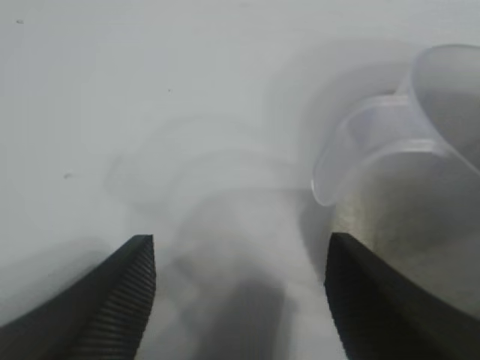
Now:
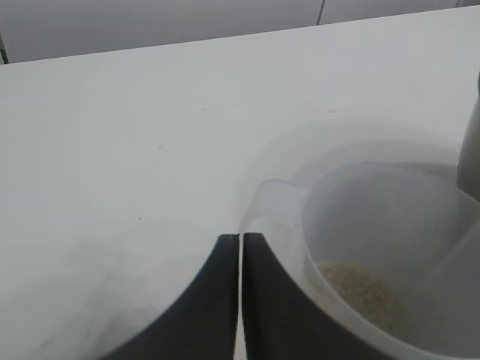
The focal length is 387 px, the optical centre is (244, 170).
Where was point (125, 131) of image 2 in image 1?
[157, 16]
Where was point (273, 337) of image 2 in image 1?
on the gripper
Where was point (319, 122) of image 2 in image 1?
[360, 39]
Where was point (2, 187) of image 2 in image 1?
[30, 45]
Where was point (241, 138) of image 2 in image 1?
[275, 41]
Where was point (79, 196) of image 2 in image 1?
[106, 65]
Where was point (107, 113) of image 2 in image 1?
out of view
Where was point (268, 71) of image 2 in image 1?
out of view
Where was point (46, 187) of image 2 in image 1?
[74, 52]
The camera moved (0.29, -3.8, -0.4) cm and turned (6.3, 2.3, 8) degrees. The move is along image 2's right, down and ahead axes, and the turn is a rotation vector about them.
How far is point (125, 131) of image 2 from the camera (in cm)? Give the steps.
Same point in image 1: (157, 16)
Lens distortion: small
Without the rotation = (157, 16) rotated by (-6.3, -2.3, -8) degrees = (127, 76)
Parallax in y = 76 - 131 = -55 px
Pixels from centre = 76 - 170 = -94 px
Depth = (focal length * move down - pixels from centre * move ahead) / parallax = (387 * (-3.8) - (-94) * (-0.4)) / (-55) = (-1470.6 - 37.6) / (-55) = -1508.2 / (-55) = 27.4 cm
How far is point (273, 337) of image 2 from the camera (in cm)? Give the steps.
Same point in image 1: it moves with the camera, so can't triangulate
Depth: about 6.6 cm
